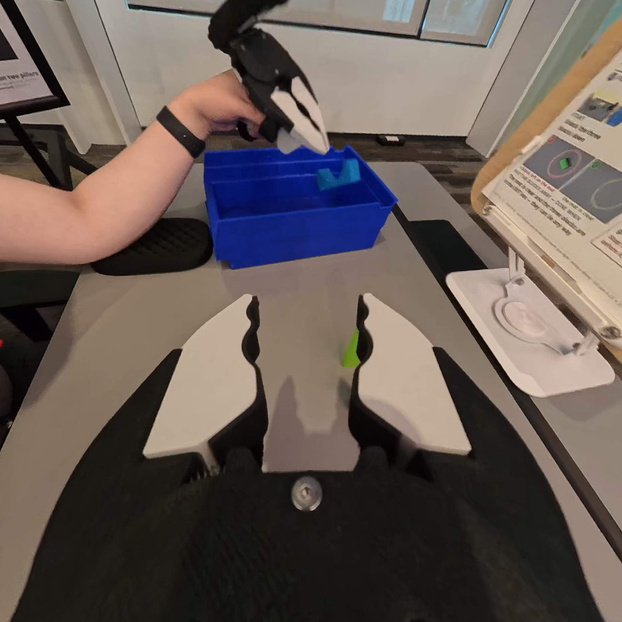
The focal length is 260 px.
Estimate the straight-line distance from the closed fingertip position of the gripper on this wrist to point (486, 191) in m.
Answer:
0.363

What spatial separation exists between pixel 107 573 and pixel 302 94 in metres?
0.436

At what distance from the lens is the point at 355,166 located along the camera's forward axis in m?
0.380

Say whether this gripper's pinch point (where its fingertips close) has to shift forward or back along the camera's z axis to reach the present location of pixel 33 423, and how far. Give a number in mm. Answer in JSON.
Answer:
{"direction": "forward", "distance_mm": 131}

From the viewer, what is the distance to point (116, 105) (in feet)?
6.251

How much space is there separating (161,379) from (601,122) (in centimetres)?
44.9

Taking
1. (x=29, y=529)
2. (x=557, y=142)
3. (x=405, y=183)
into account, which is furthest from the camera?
(x=405, y=183)

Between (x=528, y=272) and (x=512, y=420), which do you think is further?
(x=528, y=272)

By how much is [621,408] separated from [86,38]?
9.286 ft

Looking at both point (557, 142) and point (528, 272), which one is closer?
point (557, 142)

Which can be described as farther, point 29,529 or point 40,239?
point 40,239

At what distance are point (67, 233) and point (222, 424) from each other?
17.63 inches

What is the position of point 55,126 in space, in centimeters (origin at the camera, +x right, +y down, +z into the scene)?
(-209.5, -151.3, 214.0)

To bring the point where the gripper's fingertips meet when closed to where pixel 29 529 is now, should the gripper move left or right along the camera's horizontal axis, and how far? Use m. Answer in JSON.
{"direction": "left", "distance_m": 0.244}

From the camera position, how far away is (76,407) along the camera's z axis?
289mm

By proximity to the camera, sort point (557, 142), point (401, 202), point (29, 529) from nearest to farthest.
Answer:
point (29, 529) < point (557, 142) < point (401, 202)

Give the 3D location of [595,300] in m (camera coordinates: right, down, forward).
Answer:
(0.278, -0.010, 0.255)

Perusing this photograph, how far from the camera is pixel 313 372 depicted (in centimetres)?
33.9

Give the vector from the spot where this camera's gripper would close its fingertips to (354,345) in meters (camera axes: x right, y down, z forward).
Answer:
(0.053, 0.047, 0.161)

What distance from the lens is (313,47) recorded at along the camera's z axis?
7.050 ft

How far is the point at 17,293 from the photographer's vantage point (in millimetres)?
494

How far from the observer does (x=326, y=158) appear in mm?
535

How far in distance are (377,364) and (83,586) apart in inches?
3.01

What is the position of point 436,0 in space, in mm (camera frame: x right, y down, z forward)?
(1018, -2521, 2121)

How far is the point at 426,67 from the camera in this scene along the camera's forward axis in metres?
2.402

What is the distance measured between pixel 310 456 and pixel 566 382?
0.362 metres

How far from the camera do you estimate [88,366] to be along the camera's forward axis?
0.317 m
